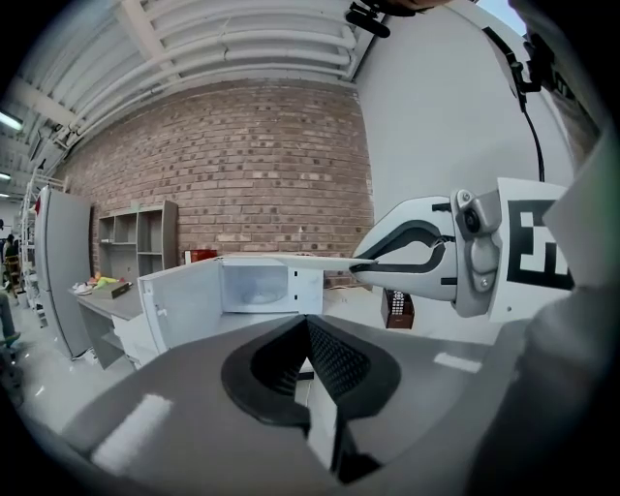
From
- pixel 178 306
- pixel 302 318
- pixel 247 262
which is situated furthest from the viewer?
pixel 247 262

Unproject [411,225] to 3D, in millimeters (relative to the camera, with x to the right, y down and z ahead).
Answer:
(96, -20, 120)

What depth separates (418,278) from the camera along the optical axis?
0.110 metres

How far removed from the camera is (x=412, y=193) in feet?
2.213

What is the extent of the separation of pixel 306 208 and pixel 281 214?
6.38 inches

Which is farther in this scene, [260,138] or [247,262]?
[260,138]

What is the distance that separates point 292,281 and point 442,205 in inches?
21.41

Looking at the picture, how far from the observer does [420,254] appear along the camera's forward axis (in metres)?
0.657

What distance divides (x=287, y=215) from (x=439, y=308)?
0.917 metres

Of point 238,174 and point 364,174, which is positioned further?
point 364,174

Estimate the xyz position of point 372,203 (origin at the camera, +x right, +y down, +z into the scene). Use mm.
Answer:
(456, -304, 980)

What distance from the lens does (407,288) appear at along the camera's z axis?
4.60 inches

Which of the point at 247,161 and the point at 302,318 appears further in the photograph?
the point at 247,161

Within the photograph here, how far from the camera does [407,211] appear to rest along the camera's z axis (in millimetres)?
122

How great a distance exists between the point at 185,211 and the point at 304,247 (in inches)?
32.40

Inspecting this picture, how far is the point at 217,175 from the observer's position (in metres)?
0.803

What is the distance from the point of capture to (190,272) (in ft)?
1.050

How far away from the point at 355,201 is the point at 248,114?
102.0 centimetres

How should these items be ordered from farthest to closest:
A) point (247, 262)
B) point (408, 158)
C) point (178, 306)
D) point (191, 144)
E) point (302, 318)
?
point (191, 144)
point (408, 158)
point (247, 262)
point (178, 306)
point (302, 318)

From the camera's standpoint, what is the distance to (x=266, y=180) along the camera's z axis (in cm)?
85.9

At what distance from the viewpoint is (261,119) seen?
0.832 metres

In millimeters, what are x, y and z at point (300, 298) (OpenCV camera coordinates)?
(-33, 214, 571)

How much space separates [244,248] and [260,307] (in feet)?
1.385
